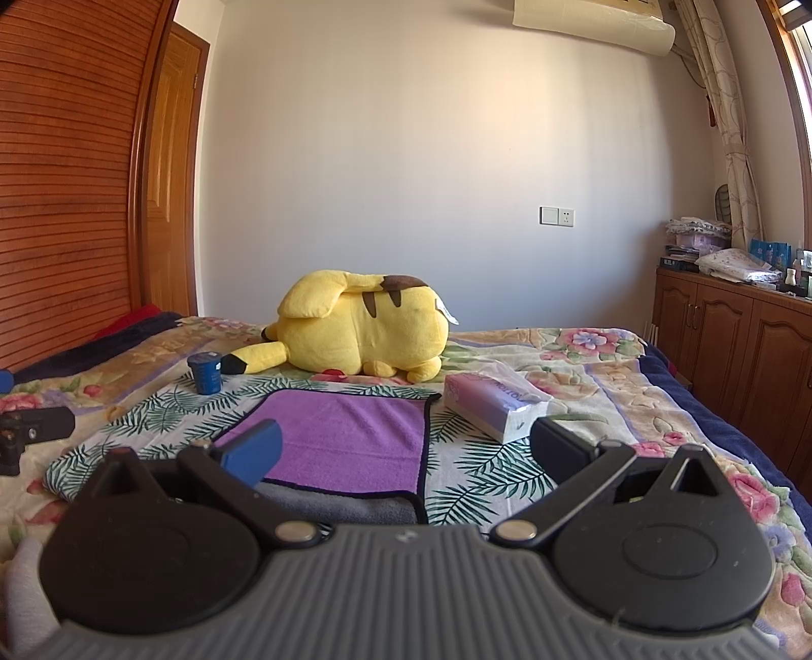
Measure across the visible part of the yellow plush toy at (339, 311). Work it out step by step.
Real span ~ 21.1 cm
Edges: (337, 369), (342, 271)
Span in the image = sqrt((342 - 337)**2 + (369 - 271)**2) = 98 px
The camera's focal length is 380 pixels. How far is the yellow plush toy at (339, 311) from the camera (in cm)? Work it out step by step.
Depth = focal length * real span / span in the image = 380 * 21.1 / 98 = 81.8 cm
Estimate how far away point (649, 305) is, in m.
1.624
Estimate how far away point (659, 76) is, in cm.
130.2
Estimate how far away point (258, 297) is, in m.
1.881
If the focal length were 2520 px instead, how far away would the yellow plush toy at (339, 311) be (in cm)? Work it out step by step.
Depth = focal length * real span / span in the image = 2520 * 21.1 / 98 = 542.6 cm
